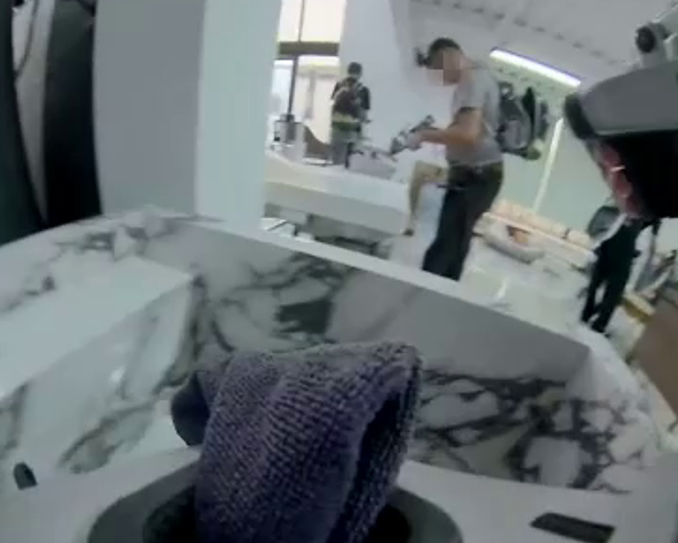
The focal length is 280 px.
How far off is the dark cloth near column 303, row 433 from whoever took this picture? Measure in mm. 61mm
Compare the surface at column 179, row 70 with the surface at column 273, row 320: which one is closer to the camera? The surface at column 273, row 320
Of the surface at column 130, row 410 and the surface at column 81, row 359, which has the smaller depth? The surface at column 81, row 359
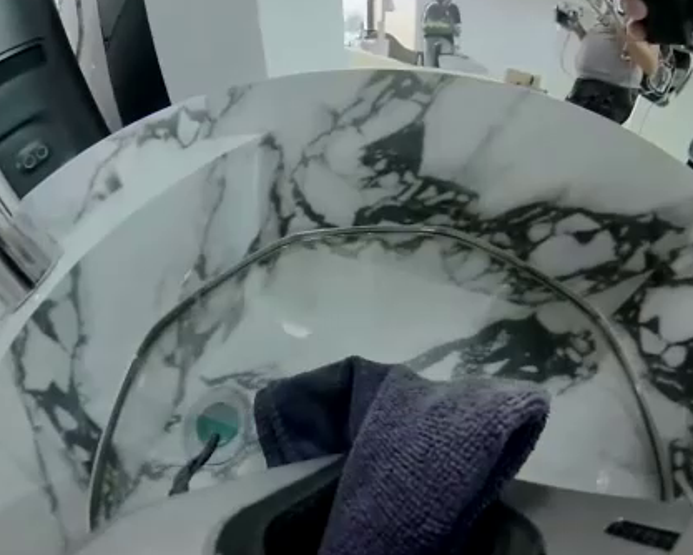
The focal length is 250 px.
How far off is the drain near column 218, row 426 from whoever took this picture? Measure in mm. 154mm
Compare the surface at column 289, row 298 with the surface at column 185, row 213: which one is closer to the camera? The surface at column 185, row 213
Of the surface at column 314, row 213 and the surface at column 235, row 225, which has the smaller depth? The surface at column 235, row 225
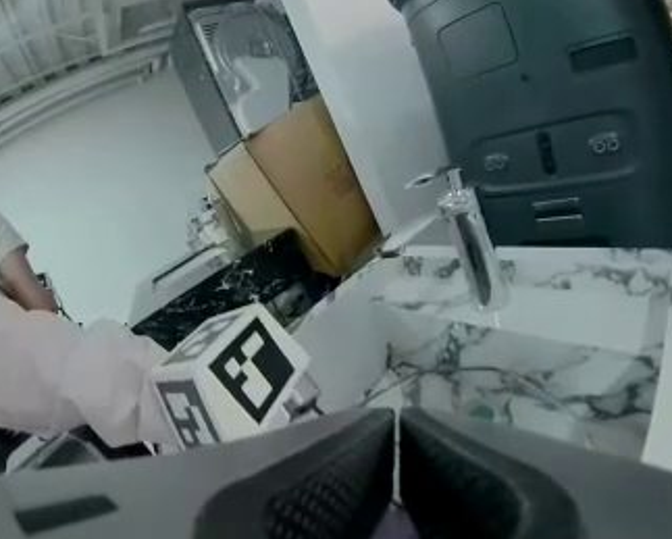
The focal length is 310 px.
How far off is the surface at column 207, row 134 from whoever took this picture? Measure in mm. 1752mm
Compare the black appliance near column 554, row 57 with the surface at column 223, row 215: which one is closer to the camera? The black appliance near column 554, row 57
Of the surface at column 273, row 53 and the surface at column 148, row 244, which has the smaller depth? The surface at column 273, row 53
